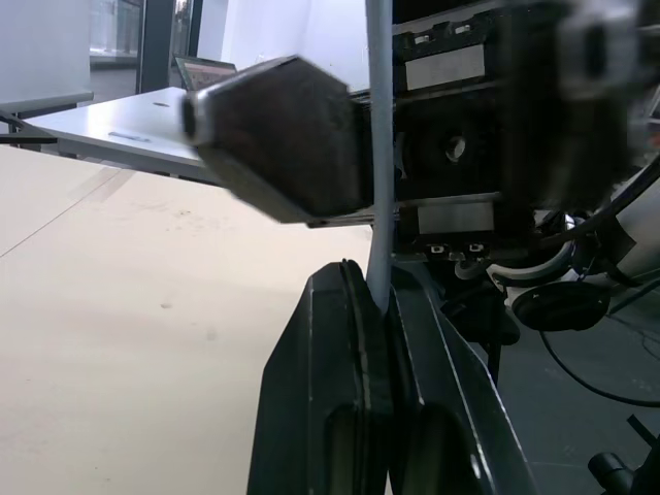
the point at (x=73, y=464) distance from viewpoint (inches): 8.0
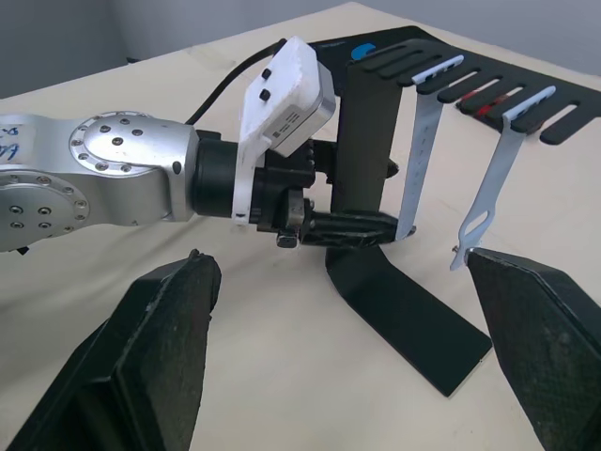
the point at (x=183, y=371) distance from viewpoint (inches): 2.9
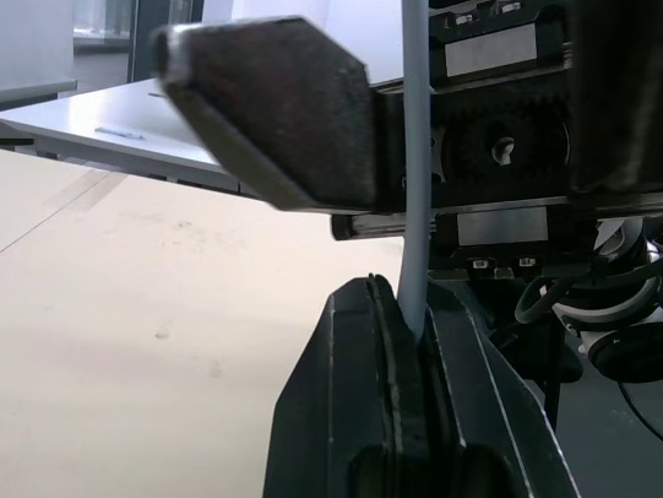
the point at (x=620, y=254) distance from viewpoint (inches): 10.5
